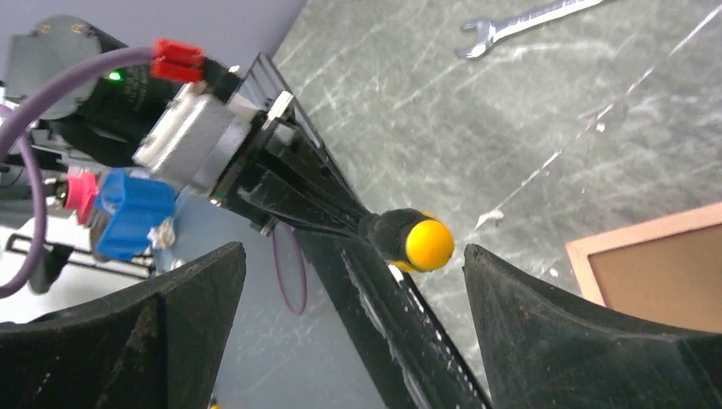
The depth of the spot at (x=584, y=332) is 6.5cm.
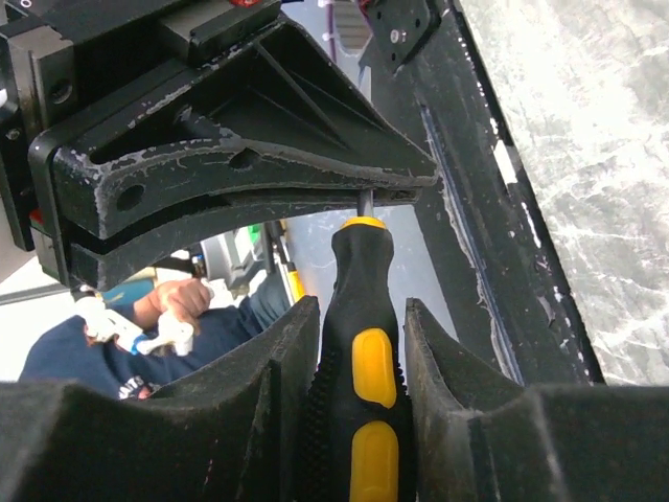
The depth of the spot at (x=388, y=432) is 10.0cm.
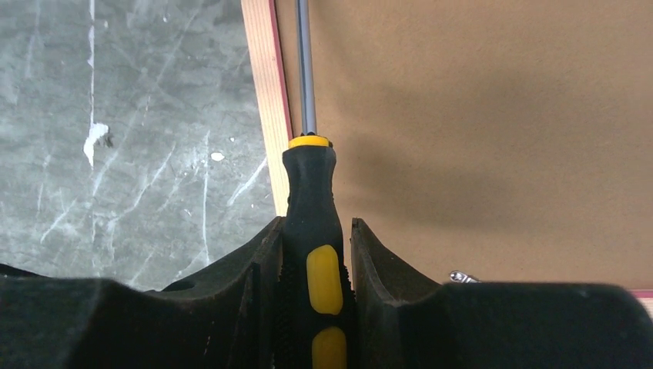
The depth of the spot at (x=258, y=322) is 9.3cm.
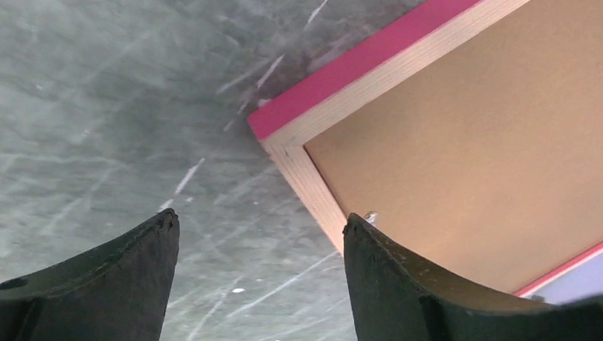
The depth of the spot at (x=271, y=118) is 15.7cm.
